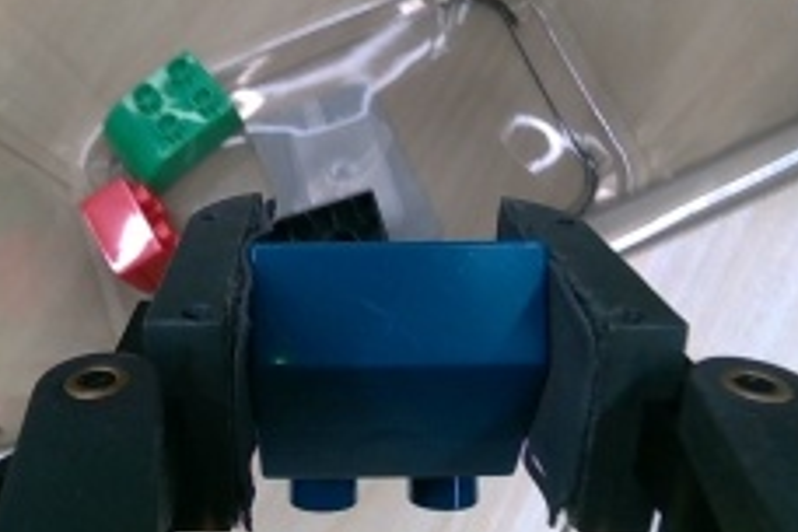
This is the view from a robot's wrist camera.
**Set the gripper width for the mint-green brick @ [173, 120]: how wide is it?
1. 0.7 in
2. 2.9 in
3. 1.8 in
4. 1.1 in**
3. 1.8 in

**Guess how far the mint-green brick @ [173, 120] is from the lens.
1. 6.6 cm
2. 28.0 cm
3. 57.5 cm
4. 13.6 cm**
2. 28.0 cm

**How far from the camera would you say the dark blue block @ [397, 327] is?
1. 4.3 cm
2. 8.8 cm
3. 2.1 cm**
2. 8.8 cm

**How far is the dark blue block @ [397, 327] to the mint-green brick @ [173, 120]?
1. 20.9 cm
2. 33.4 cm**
1. 20.9 cm

